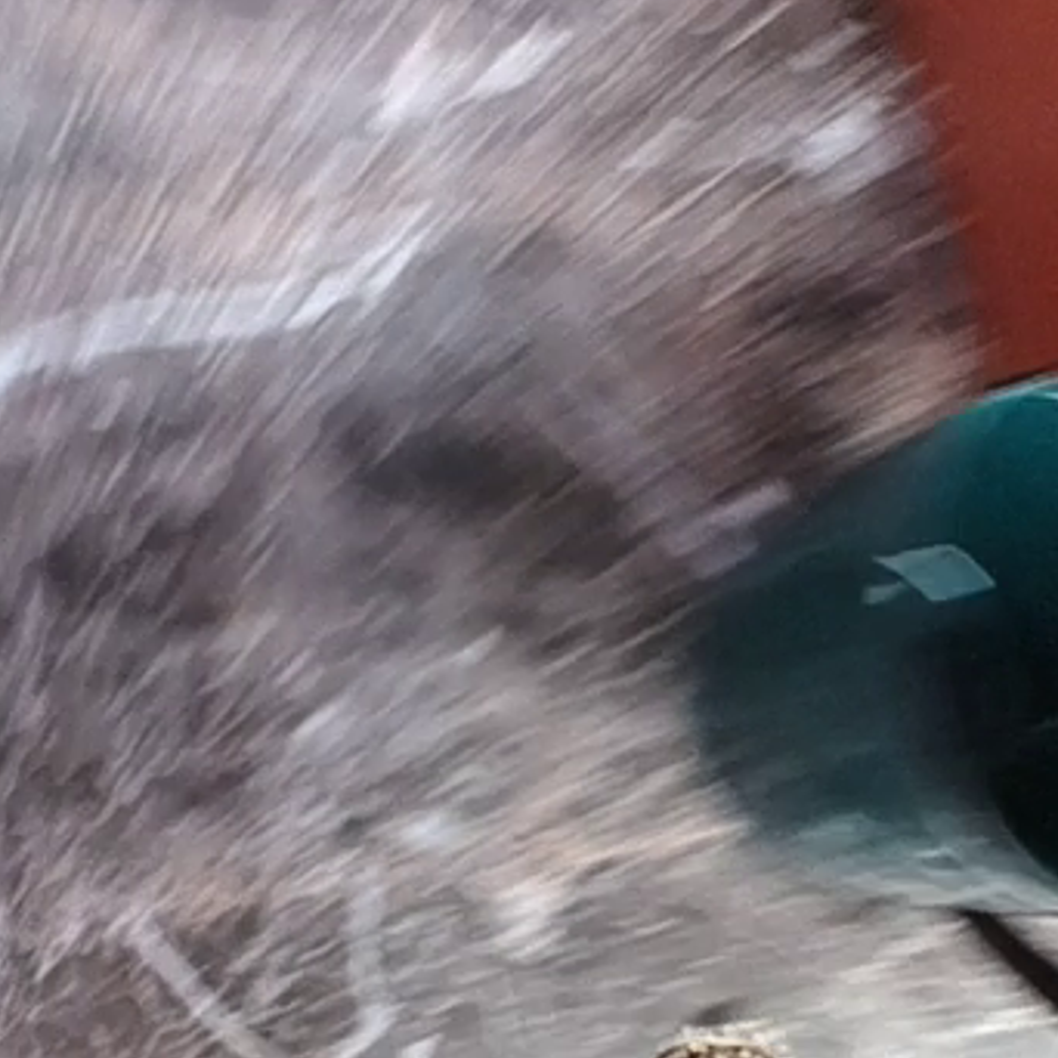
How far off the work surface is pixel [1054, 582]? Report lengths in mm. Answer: 41 mm
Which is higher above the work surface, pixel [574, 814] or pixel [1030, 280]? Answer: Pixel [1030, 280]
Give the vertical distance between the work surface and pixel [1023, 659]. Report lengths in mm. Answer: 23 mm
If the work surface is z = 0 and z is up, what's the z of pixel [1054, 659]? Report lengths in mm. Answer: 32 mm
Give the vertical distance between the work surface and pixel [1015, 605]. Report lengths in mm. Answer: 26 mm
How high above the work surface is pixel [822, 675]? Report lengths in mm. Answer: 55 mm
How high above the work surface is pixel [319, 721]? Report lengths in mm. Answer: 0 mm
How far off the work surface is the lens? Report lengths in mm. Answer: 207 mm
